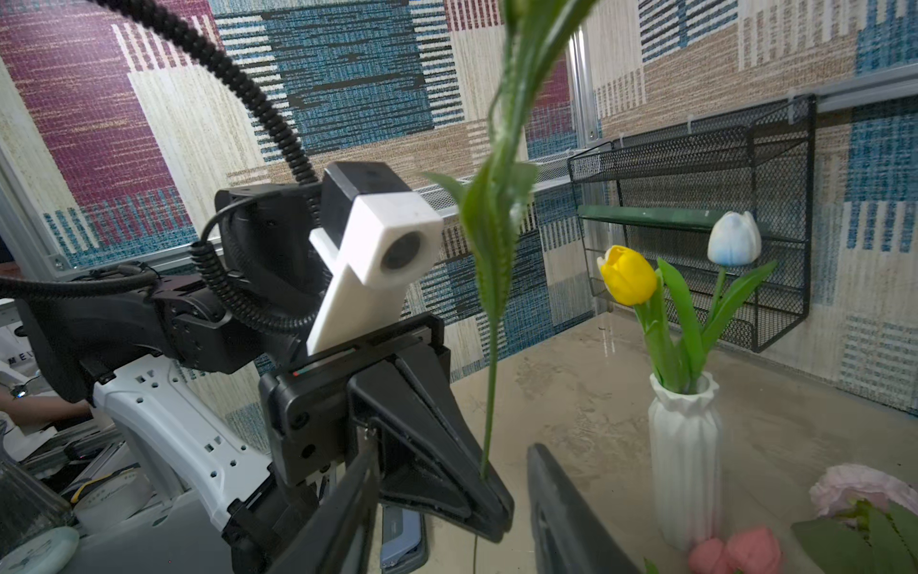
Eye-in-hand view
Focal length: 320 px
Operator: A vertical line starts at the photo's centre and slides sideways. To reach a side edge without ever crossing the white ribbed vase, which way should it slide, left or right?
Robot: Left.
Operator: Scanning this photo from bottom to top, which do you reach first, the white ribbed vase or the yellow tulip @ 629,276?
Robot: The white ribbed vase.
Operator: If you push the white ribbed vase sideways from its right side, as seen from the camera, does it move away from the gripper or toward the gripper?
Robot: Toward the gripper.
